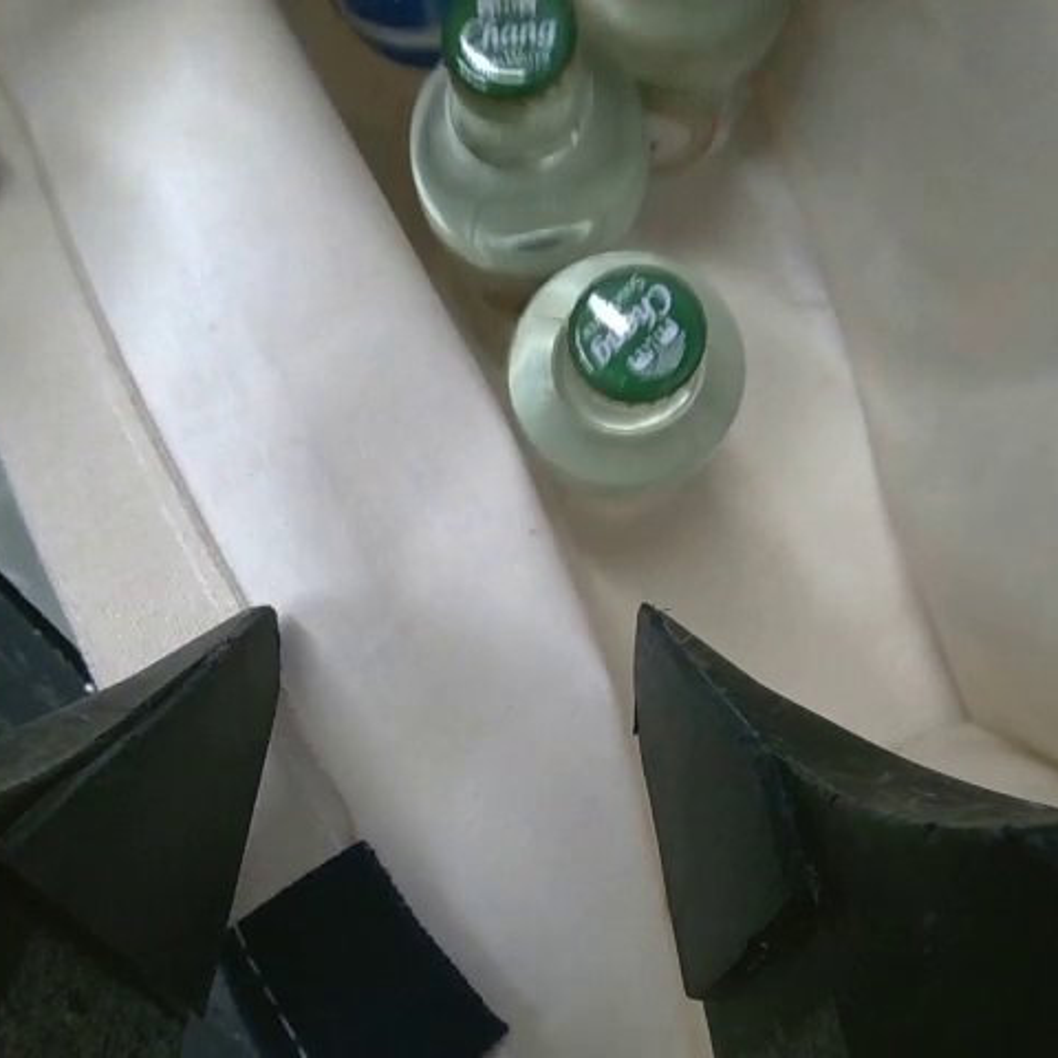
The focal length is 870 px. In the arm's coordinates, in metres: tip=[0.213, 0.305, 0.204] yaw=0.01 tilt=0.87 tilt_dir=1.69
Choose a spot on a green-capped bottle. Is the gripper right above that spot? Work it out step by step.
Green-capped bottle: at (629, 351)
Spot straight below the gripper: (465, 620)
Gap right in the picture ≈ 0.032 m
Gap up in the picture ≈ 0.052 m
Picture right, in the arm's axes = (cos(yaw), sin(yaw)) = (cos(0.01), sin(0.01)) = (1.000, 0.010)
Picture up, in the arm's axes = (-sin(yaw), cos(yaw)) = (-0.010, 1.000)
Move = gap right * picture right + gap up * picture up = 0.032 * (1.000, 0.010) + 0.052 * (-0.010, 1.000) = (0.031, 0.052) m
New position = tip + move = (0.213, 0.305) + (0.031, 0.052) = (0.244, 0.357) m
Distance to move = sqrt(0.031^2 + 0.052^2) = 0.061 m
Lined up (within 0.02 m)? 0.061 >= 0.02, so no
